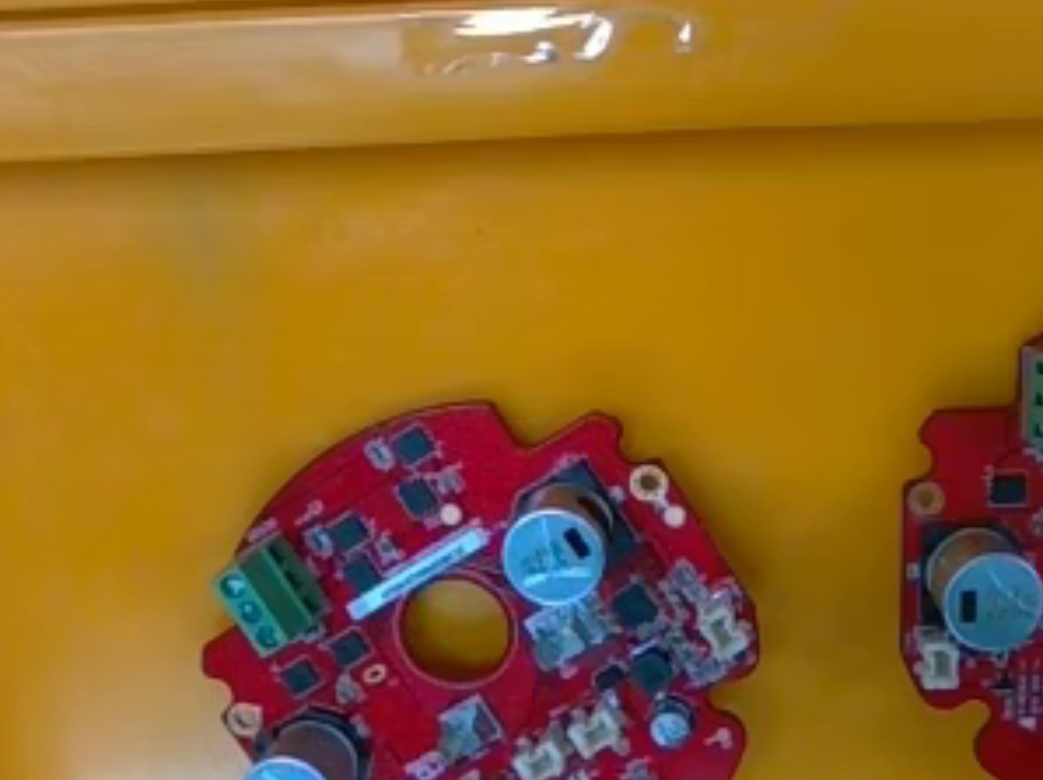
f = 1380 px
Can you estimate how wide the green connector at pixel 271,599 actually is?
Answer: 1.4 cm
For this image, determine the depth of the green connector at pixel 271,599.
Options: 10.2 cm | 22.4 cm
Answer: 22.4 cm
